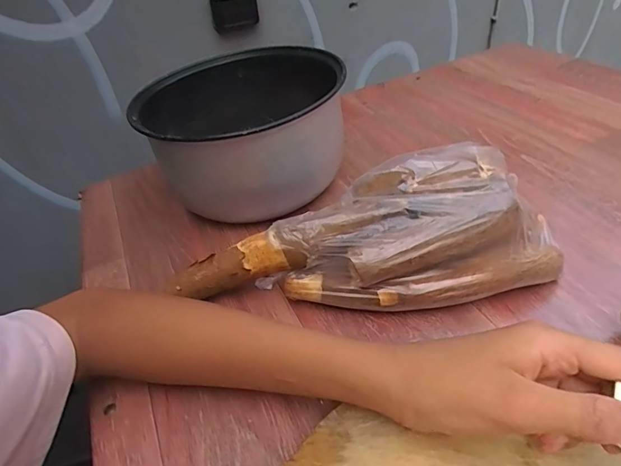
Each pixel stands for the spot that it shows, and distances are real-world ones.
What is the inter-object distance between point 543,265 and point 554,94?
0.369 metres

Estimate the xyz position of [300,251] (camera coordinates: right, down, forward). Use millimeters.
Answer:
(-8, 15, 333)

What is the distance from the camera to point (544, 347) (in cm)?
21.2

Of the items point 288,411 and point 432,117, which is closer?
point 288,411

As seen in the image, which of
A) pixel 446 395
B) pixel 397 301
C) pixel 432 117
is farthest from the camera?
pixel 432 117

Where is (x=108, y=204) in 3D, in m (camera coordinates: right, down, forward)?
(-0.265, -0.038, 0.547)

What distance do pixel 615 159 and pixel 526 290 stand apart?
8.76 inches

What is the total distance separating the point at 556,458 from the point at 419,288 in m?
0.133

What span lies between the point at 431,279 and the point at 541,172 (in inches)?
8.97

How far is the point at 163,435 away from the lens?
0.980 feet

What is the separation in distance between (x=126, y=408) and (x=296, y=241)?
183 millimetres

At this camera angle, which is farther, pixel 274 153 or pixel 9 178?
pixel 9 178

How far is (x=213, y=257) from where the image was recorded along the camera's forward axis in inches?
14.44

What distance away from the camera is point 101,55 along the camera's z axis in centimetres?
91.0

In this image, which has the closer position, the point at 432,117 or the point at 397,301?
the point at 397,301

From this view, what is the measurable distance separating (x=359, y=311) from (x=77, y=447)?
500mm

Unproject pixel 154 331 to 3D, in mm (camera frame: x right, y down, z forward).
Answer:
(-109, 69, 293)

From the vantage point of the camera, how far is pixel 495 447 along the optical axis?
0.243m

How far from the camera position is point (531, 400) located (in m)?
0.195

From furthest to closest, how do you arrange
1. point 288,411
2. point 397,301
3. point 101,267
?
1. point 101,267
2. point 397,301
3. point 288,411

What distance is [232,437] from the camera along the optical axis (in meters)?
0.291

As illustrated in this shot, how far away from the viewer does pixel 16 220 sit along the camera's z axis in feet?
2.907

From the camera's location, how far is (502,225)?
312 mm
